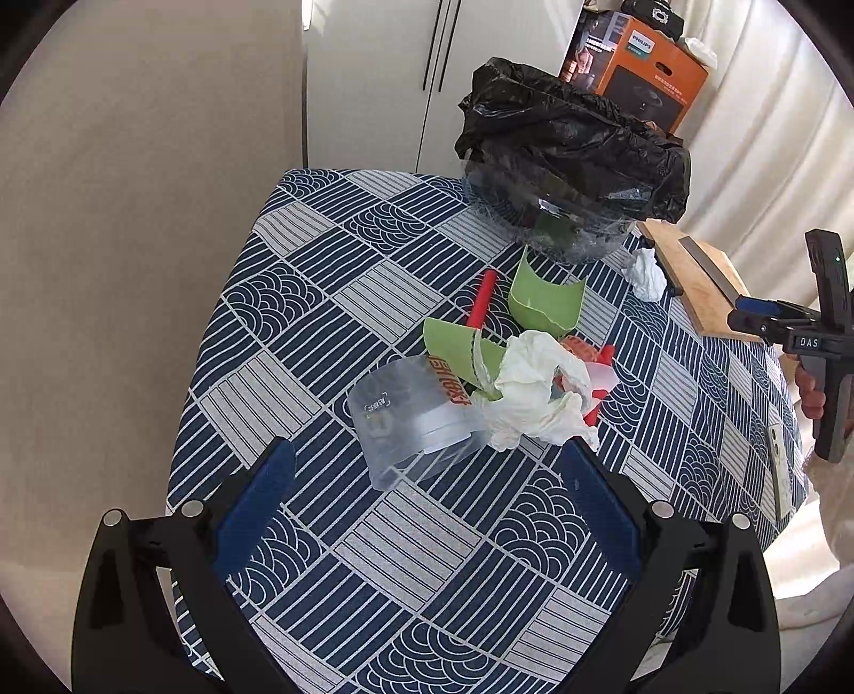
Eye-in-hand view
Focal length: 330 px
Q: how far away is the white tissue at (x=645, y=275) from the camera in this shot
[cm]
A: The camera is 33.0 cm from the white tissue at (x=645, y=275).
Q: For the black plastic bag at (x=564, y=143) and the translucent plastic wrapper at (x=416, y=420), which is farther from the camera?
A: The more distant is the black plastic bag.
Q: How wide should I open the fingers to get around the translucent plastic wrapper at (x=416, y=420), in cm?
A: I'd say 6.8 cm.
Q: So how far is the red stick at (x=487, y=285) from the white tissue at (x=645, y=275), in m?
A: My estimate is 0.212 m.
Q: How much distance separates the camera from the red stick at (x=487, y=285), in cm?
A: 30.4 cm from the camera.
